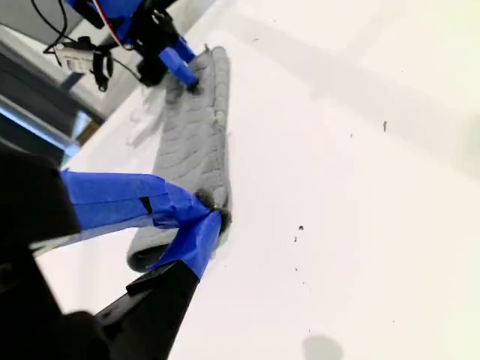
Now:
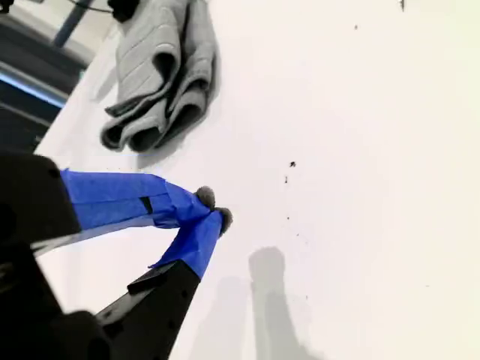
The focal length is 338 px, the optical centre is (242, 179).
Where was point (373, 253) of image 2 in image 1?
[358, 301]
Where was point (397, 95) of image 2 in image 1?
[376, 190]
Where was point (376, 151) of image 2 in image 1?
[361, 228]
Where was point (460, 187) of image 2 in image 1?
[415, 260]
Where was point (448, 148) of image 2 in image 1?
[408, 232]
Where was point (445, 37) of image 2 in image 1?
[408, 156]
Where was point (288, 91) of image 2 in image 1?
[295, 174]
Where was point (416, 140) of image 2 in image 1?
[388, 224]
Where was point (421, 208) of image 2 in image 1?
[390, 271]
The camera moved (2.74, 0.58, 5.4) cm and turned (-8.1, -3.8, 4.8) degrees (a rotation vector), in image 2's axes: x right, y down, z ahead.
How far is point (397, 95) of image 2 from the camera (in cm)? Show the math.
Match in image 1: (376, 190)
Lens distortion: small
Corrected for the turn = (376, 190) rotated by (8.1, 3.8, -4.8) degrees = (402, 129)
Parallax in y = 129 - 95 = 34 px
Pixels from centre = 129 - 179 = -50 px
Depth = (focal length * move down - pixels from centre * move ahead) / parallax = (338 * 0.58 - (-50) * 5.4) / 34 = (196.04 - (-270)) / 34 = 466.04 / 34 = 13.7 cm
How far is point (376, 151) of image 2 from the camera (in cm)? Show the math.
Match in image 1: (361, 228)
Lens distortion: small
Corrected for the turn = (361, 228) rotated by (8.1, 3.8, -4.8) degrees = (387, 169)
Parallax in y = 169 - 151 = 18 px
Pixels from centre = 169 - 179 = -10 px
Depth = (focal length * move down - pixels from centre * move ahead) / parallax = (338 * 0.58 - (-10) * 5.4) / 18 = (196.04 - (-54)) / 18 = 250.04 / 18 = 13.9 cm
